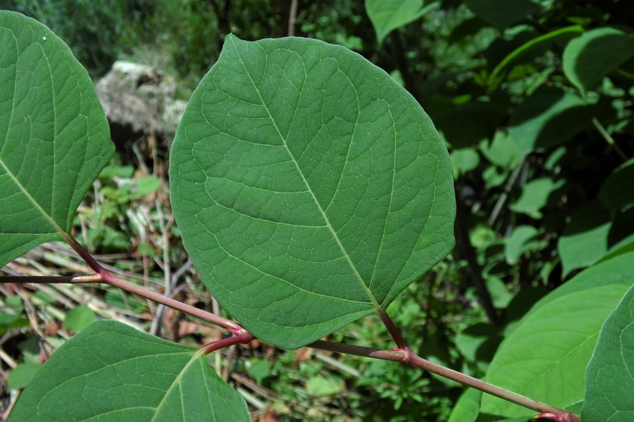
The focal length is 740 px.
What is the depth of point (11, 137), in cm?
26.9
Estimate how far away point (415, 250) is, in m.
0.268
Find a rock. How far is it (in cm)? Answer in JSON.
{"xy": [139, 105], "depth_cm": 159.5}
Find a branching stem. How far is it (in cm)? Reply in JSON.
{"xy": [333, 347], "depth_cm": 26.1}
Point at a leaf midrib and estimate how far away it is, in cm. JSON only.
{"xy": [308, 186], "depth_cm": 26.0}
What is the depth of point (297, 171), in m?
0.259
